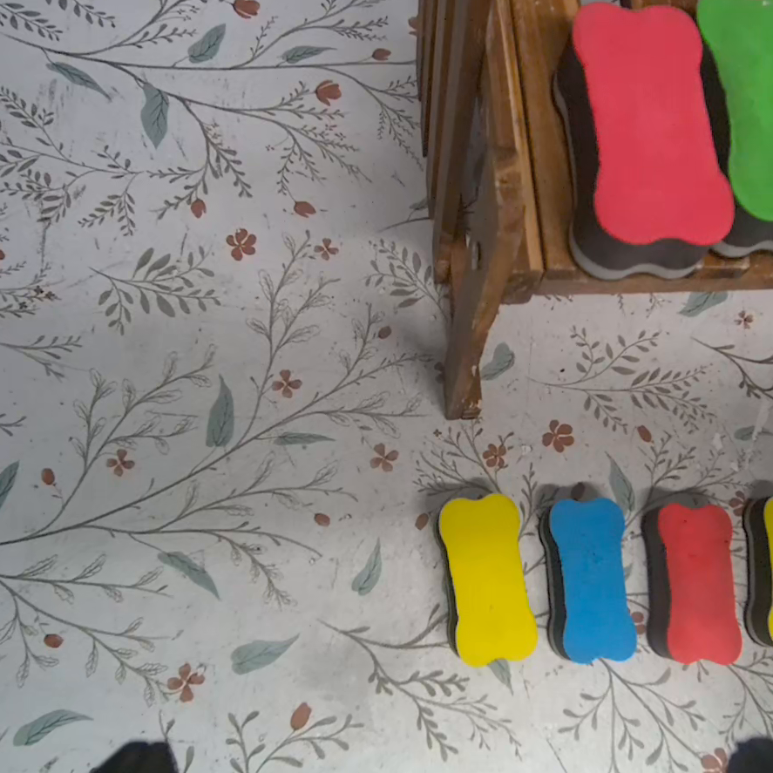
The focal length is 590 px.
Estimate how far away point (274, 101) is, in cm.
34.1
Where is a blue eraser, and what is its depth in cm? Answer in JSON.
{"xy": [595, 632], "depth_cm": 27.2}
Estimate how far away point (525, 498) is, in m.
0.302
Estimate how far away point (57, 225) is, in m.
0.312
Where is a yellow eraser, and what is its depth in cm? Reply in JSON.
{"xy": [479, 527], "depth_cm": 27.7}
